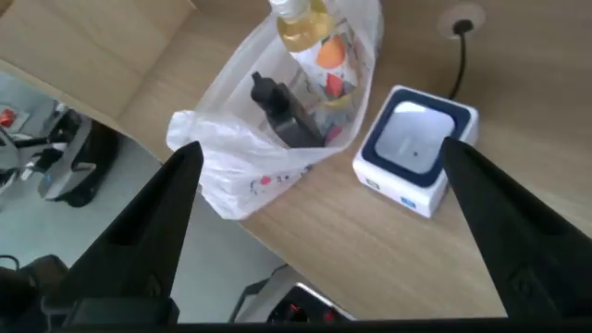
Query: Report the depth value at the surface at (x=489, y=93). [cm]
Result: The depth is 36.7 cm.
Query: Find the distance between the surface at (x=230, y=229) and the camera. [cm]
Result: I'd estimate 125.0 cm.
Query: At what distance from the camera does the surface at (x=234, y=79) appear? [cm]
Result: 44.7 cm from the camera.
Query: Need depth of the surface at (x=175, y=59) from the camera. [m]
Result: 0.655 m from the camera.
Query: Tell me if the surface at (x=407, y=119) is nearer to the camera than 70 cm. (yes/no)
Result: yes
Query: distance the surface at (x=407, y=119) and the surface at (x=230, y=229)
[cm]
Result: Around 105.4 cm.
